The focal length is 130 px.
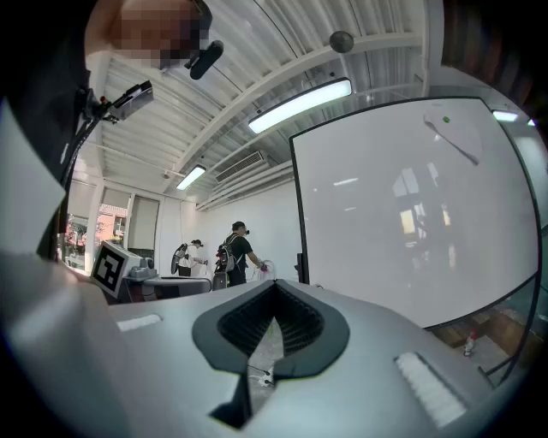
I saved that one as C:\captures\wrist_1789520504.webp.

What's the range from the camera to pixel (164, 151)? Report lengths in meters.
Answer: 1.84 metres.
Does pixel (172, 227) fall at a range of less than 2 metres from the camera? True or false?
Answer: False.
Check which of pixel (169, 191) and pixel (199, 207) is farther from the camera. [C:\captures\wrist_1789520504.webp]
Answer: Pixel (199, 207).
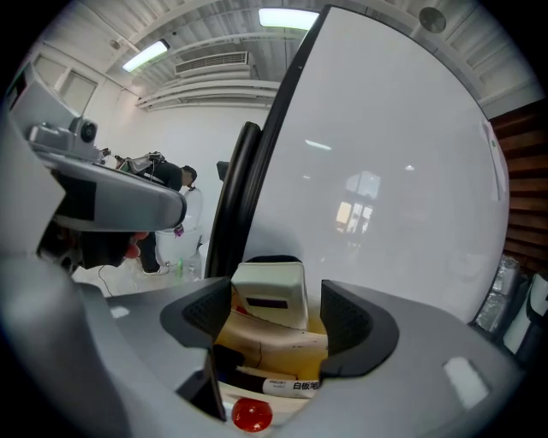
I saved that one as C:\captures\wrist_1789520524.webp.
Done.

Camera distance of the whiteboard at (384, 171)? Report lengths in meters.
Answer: 0.11 metres.
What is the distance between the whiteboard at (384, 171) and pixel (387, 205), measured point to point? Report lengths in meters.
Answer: 0.04 metres.
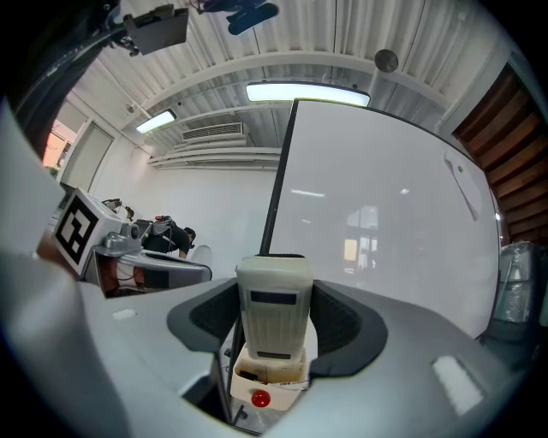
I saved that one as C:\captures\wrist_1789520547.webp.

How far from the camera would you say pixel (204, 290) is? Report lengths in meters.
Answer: 0.07 metres.
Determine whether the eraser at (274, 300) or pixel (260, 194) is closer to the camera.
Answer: The eraser at (274, 300).
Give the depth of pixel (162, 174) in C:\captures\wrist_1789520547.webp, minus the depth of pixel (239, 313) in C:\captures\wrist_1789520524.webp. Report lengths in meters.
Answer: 2.64 metres.
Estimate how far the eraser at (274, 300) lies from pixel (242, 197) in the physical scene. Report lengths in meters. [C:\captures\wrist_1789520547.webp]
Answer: 2.26 metres.
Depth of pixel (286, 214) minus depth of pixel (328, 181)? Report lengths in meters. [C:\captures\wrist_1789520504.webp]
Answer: 2.05 metres.
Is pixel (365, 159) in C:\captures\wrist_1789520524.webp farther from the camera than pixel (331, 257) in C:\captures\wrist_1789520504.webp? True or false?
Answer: False.
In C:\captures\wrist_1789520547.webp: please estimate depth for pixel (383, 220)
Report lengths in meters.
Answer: 0.24 metres.
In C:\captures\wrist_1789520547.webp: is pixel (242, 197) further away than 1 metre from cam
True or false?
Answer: True.
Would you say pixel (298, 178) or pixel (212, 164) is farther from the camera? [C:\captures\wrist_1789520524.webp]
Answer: Pixel (212, 164).
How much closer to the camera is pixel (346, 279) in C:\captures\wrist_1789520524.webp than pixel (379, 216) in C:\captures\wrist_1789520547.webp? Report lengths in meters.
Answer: 0.11 metres.
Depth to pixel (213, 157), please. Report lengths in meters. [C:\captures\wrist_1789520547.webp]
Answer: 2.16 metres.
